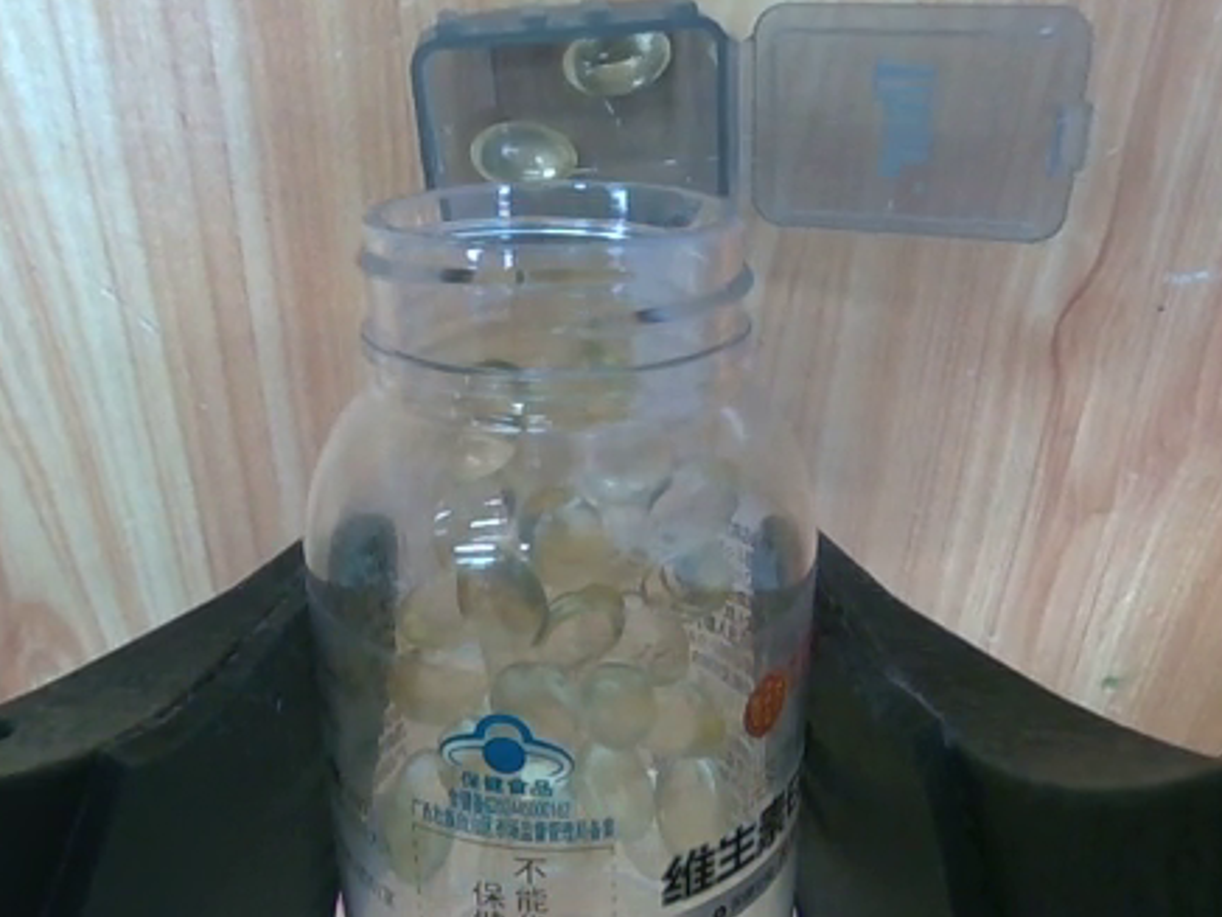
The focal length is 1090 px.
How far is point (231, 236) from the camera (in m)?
0.16
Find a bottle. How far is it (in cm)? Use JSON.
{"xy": [564, 539], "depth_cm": 9.2}
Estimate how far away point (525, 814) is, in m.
0.09
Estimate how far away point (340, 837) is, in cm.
10.7
